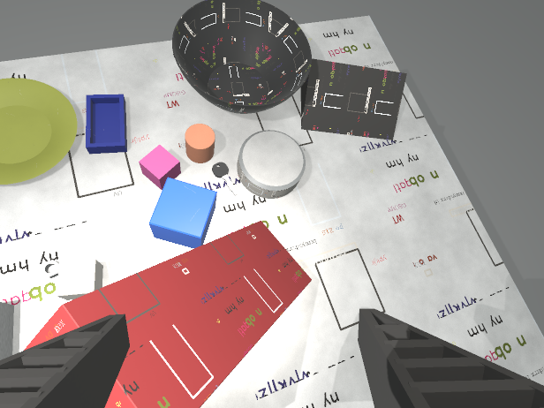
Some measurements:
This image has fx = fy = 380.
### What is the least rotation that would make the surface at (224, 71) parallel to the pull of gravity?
around 90°

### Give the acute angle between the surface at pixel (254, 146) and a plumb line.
around 90°

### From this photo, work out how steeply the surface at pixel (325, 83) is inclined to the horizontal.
around 38°

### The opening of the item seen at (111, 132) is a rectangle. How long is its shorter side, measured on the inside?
around 1.3 inches

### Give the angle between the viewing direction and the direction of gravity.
around 23°

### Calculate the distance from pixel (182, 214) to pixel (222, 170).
around 4.1 inches

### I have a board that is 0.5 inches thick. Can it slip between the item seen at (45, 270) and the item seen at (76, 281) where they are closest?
no

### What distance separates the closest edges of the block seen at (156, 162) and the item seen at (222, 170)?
around 1.5 inches

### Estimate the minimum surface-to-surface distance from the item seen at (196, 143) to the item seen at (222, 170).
around 0.4 inches

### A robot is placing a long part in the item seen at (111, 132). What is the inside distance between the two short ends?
around 2.5 inches

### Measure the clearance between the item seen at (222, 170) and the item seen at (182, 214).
around 1.2 inches

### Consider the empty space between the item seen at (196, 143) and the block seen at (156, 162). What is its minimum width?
around 0.8 inches

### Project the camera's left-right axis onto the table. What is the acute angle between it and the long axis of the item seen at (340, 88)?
around 1°

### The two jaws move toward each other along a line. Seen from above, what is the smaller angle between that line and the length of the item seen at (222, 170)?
around 58°

